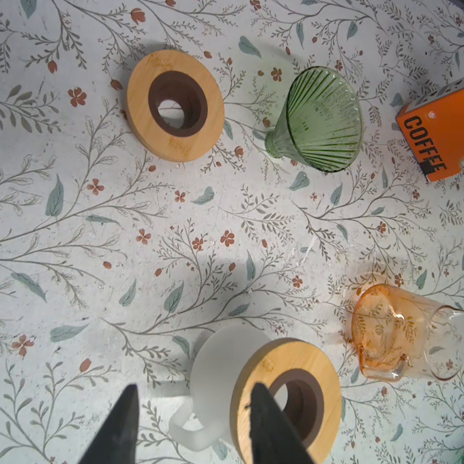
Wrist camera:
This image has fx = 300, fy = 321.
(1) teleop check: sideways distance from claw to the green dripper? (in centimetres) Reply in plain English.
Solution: Maybe 14.2 cm to the right.
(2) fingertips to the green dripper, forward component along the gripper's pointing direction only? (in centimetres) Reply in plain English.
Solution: Roughly 28.2 cm.
